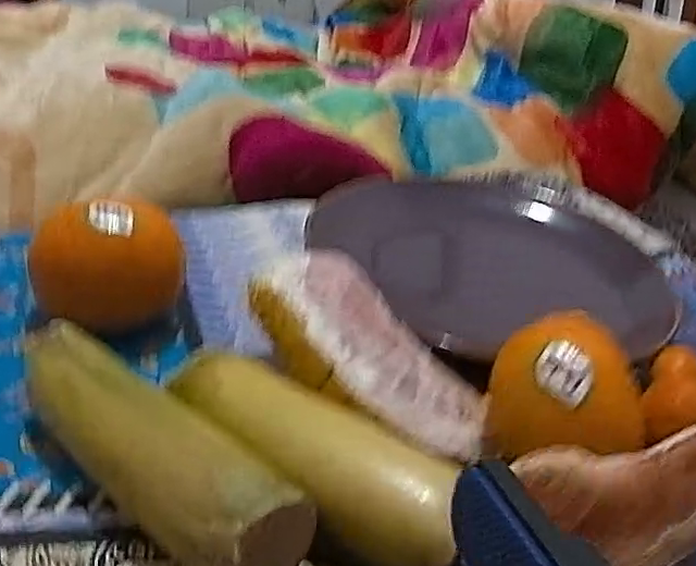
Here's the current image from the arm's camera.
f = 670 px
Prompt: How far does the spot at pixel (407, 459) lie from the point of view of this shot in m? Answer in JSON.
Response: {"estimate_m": 0.184}

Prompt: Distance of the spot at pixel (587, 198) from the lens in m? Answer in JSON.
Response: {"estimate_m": 0.456}

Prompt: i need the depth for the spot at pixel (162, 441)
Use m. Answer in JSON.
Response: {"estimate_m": 0.175}

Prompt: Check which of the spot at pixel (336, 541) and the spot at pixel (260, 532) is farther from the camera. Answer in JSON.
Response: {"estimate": "spot at pixel (336, 541)"}

